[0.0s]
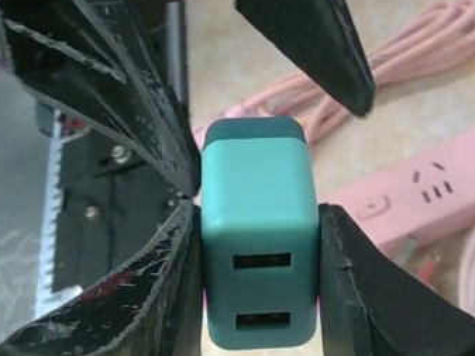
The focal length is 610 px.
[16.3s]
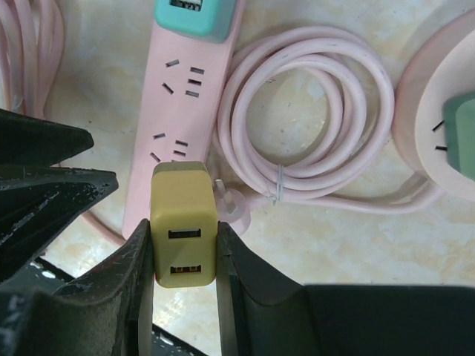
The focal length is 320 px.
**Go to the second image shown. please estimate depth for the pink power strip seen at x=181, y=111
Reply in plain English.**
The range from the camera to the pink power strip seen at x=181, y=111 is 18.2 cm.

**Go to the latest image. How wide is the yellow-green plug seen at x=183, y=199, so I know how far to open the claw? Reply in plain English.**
The width across the yellow-green plug seen at x=183, y=199 works out to 2.5 cm.

